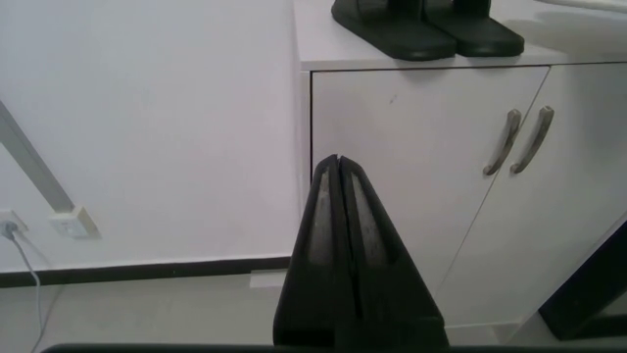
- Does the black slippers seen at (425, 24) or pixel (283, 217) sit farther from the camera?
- pixel (283, 217)
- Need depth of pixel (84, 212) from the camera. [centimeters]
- 75.3 centimeters
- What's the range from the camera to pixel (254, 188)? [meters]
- 0.752 meters
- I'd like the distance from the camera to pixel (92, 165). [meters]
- 0.676 meters
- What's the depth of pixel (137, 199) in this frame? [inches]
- 29.4 inches
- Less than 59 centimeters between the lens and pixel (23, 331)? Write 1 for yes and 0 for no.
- 0
